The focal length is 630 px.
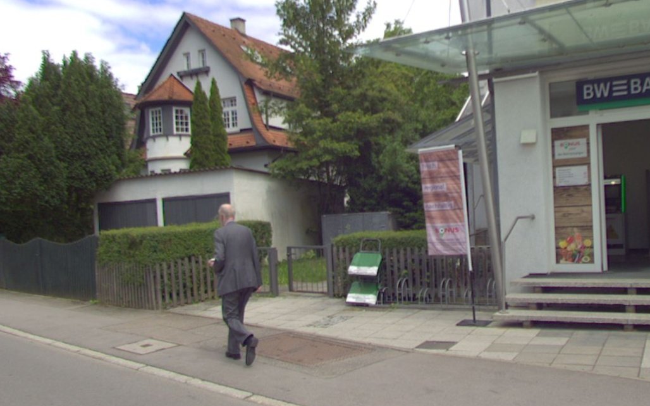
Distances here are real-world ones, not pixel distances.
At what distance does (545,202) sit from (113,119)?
13473 millimetres

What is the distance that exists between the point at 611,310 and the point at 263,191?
1122 centimetres

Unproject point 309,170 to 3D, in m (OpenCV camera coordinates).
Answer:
(-0.40, -0.87, 17.82)

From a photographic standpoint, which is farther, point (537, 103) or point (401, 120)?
point (401, 120)

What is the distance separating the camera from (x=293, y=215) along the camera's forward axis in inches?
750

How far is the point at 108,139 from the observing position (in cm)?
1858

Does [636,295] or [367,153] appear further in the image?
[367,153]

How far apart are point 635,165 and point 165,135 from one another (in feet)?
67.7

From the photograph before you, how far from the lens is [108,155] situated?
60.9 ft

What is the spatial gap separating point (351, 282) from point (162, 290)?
3297 millimetres

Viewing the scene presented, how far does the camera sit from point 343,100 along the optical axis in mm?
18349

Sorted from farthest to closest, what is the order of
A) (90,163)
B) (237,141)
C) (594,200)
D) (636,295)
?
1. (237,141)
2. (90,163)
3. (594,200)
4. (636,295)

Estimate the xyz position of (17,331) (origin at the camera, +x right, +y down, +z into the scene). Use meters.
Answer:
(-4.75, 1.95, 10.16)

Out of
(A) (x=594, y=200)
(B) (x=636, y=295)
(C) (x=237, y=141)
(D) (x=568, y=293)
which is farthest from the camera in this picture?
(C) (x=237, y=141)

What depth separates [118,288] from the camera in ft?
39.1

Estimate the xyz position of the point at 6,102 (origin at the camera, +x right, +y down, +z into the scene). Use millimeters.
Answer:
(-7931, -2440, 16600)

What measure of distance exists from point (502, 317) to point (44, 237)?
47.5 feet

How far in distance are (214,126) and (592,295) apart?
19.2 metres

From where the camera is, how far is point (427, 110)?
22.9m

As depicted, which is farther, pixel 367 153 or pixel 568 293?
pixel 367 153

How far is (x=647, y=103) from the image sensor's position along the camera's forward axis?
862cm

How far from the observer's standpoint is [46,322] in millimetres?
10634

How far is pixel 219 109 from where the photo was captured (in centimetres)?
2506
